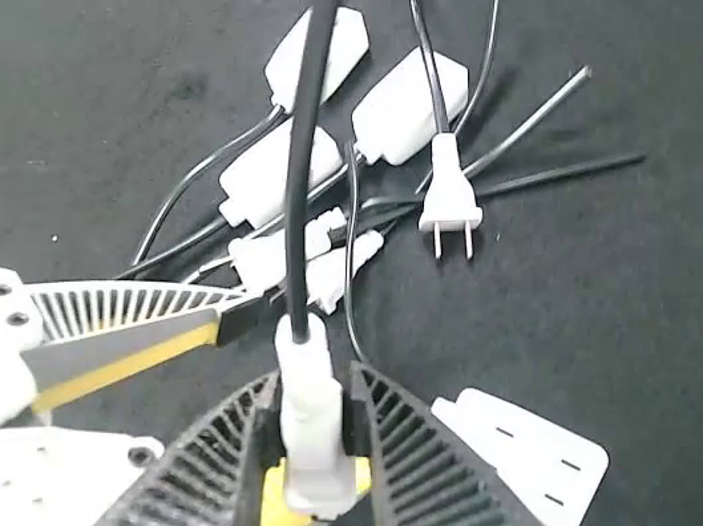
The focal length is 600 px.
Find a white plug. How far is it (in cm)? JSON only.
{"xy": [322, 472], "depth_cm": 11.9}
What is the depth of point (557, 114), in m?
0.261
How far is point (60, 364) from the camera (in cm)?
14.8
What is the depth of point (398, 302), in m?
0.241
